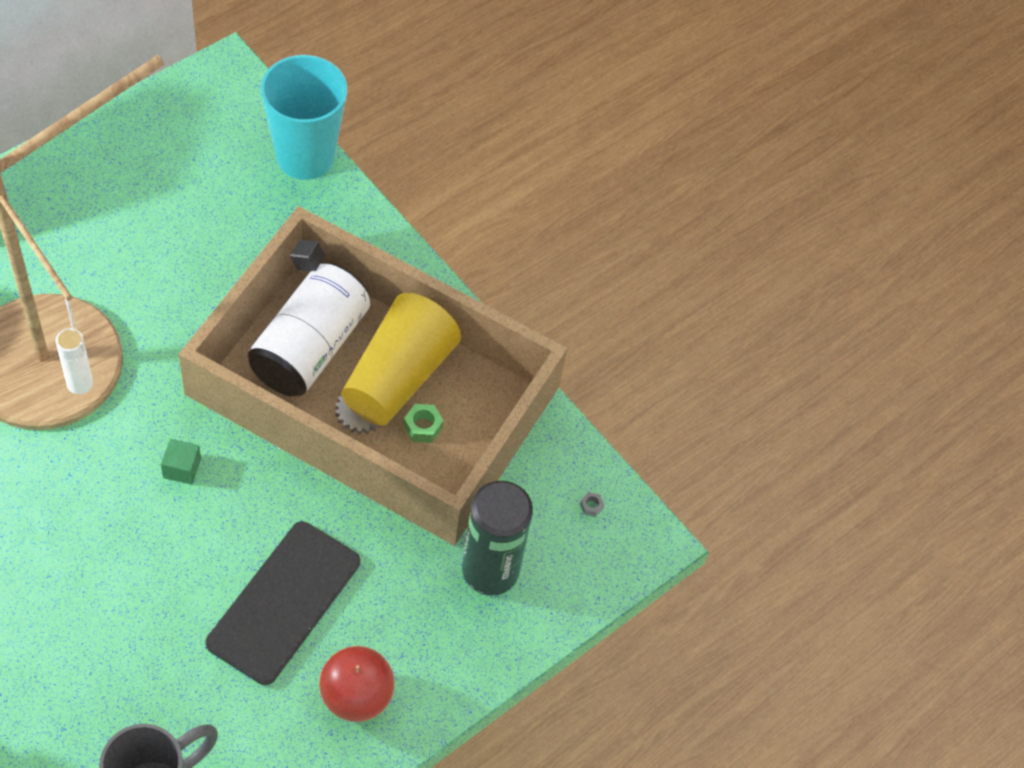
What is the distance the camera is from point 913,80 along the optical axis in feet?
9.895

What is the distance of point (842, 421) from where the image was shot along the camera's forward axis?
2663 mm

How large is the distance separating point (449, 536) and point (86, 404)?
14.32 inches

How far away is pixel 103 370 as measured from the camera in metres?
1.682

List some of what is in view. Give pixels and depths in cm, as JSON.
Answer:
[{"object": "nut", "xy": [425, 414], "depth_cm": 169.2}, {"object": "can", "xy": [496, 537], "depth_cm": 150.6}]

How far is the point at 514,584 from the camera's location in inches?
63.63

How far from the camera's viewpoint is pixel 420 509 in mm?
1615

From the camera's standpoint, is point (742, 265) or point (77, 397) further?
point (742, 265)

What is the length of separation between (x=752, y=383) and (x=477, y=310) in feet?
3.542

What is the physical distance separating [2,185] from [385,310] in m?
0.433

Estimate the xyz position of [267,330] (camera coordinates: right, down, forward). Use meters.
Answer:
(-0.230, -0.050, 1.670)

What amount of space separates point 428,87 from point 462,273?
36.9 centimetres

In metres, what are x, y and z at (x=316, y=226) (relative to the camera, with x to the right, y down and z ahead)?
(-0.189, -0.152, 1.714)

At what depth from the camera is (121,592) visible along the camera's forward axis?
158.6 cm

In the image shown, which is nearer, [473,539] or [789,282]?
[473,539]

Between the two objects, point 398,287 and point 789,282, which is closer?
point 398,287

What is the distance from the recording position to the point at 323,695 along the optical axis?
1.516 m

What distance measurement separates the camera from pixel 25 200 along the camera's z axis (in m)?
1.789
